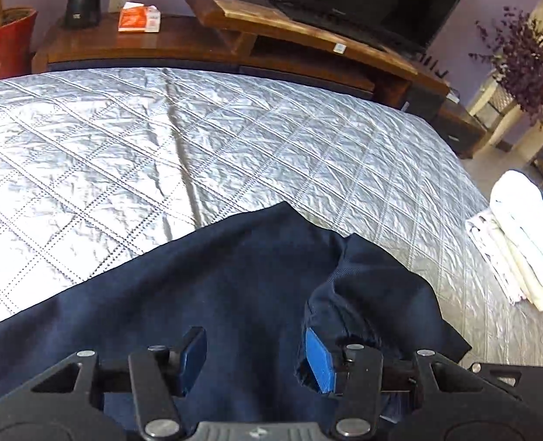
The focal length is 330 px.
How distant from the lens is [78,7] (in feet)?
2.346

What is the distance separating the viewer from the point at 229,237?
0.269 metres

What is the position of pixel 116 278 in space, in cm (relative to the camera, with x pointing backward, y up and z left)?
(-21.5, -4.0, 11.3)

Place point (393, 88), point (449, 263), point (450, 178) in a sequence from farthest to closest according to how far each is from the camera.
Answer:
point (393, 88) > point (450, 178) > point (449, 263)

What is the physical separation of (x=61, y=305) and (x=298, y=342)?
183 millimetres

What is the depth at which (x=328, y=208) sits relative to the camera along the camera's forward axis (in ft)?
1.212

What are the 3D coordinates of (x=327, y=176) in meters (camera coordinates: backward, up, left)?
(-0.410, 0.057, -0.071)

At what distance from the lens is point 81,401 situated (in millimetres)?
57

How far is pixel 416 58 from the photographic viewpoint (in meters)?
1.465

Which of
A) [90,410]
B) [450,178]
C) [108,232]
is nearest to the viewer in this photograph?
[90,410]

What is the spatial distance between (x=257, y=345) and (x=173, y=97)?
33.7 centimetres

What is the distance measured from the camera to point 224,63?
2.888 ft

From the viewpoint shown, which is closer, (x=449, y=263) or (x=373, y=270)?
(x=373, y=270)

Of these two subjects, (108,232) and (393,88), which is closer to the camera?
(108,232)

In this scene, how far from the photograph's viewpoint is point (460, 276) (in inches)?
15.37

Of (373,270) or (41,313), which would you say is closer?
(41,313)

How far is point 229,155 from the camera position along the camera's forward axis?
1.206ft

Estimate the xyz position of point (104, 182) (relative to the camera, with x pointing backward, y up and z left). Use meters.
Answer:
(-0.283, 0.041, 0.160)

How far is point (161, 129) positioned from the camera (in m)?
0.355

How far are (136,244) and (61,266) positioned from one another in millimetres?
67

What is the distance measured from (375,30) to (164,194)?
1254 mm

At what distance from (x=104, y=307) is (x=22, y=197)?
0.149 metres

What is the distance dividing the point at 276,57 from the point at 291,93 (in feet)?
1.737
